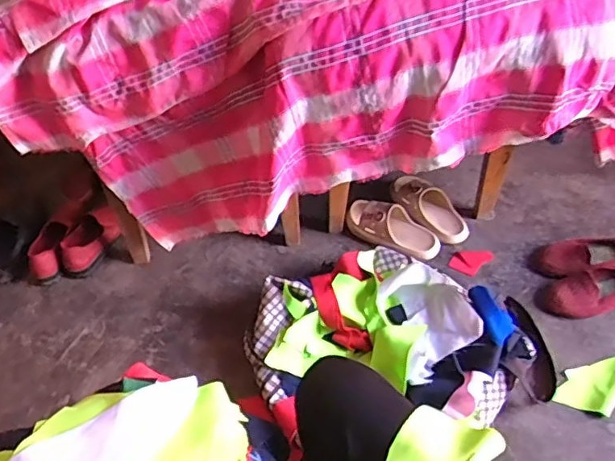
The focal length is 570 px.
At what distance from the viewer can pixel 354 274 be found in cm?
114.3

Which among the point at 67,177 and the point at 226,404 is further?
the point at 67,177

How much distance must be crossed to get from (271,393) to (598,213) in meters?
0.860

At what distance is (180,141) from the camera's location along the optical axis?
104.2cm

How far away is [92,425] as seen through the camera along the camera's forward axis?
53.2cm

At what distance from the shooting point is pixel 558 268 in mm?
1209

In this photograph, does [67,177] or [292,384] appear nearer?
[292,384]

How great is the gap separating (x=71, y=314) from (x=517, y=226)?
100.3cm

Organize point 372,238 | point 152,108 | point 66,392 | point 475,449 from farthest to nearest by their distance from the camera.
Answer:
1. point 372,238
2. point 66,392
3. point 152,108
4. point 475,449

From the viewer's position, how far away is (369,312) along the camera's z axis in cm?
108.3

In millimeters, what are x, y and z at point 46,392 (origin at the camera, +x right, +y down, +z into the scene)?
(-493, 306, 1061)

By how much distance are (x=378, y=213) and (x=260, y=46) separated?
51.7 centimetres

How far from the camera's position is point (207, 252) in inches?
50.50

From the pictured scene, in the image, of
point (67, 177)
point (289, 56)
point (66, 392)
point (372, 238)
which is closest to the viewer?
point (289, 56)

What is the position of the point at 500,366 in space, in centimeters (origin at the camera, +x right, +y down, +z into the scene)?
(33.3, 23.5, 99.8)

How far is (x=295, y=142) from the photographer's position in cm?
96.6

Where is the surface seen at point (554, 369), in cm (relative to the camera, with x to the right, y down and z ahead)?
(45.5, 25.7, 106.8)

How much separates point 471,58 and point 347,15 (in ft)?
0.653

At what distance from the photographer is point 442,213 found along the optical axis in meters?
1.298

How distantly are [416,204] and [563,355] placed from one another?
1.430 ft

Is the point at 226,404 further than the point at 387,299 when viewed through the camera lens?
No

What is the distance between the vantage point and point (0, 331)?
3.800 ft

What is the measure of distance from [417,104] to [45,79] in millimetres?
600
